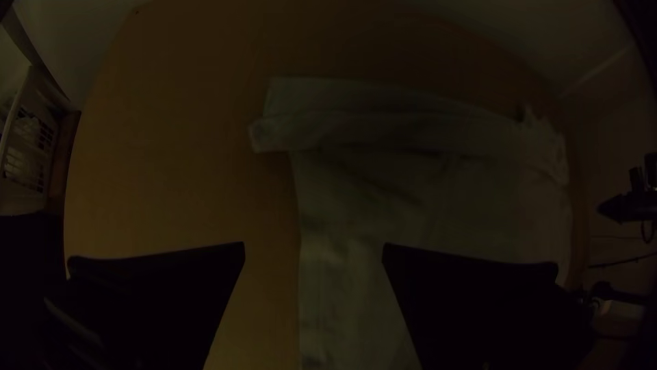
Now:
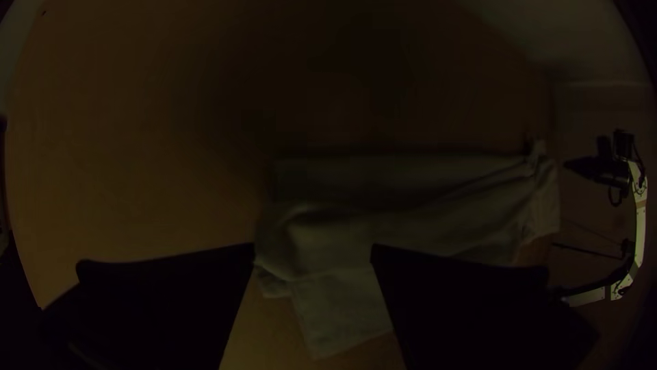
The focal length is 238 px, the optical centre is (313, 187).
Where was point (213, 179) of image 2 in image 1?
[237, 88]
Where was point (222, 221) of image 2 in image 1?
[236, 110]
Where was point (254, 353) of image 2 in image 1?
[233, 229]
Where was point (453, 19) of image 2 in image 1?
[418, 24]
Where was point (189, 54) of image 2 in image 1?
[233, 38]
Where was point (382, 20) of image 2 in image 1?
[353, 24]
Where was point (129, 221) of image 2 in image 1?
[178, 108]
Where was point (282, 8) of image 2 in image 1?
[287, 20]
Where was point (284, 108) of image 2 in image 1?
[284, 60]
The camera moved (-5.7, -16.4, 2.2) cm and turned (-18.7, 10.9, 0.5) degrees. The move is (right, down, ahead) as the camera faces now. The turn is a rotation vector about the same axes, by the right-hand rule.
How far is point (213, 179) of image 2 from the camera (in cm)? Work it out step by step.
Same point in image 1: (237, 88)
Lens distortion: too large to triangulate
Estimated depth ≈ 14.1 cm
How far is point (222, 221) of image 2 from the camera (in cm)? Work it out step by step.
Same point in image 1: (236, 110)
Lens distortion: too large to triangulate
Estimated depth ≈ 14.4 cm
